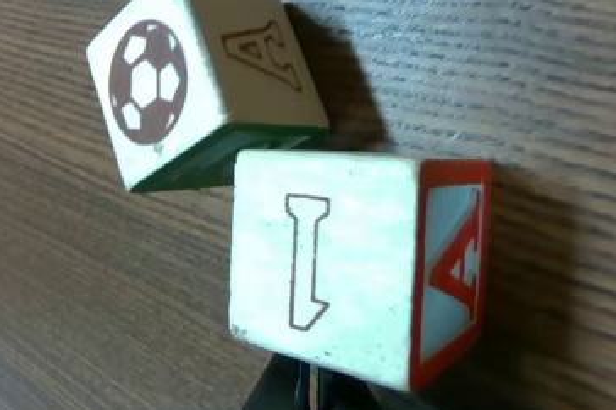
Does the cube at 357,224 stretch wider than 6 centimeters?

no

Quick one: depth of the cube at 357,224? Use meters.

0.071 meters

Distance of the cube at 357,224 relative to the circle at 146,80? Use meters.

0.048 meters

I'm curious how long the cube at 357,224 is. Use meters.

0.040 meters

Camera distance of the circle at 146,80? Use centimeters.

9.5 centimeters

